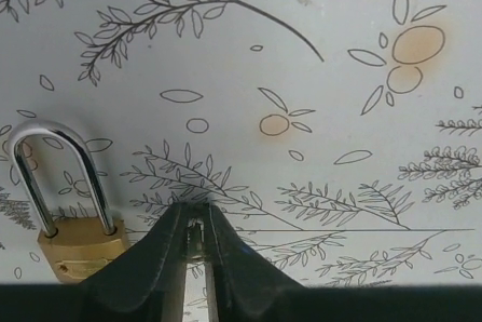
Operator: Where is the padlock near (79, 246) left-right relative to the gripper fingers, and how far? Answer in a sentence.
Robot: My estimate is 4.0 centimeters to the left.
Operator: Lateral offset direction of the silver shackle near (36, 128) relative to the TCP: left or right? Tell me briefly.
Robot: Left for the silver shackle near (36, 128).
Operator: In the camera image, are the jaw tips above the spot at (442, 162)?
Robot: No.
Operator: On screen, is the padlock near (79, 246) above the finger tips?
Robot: No.
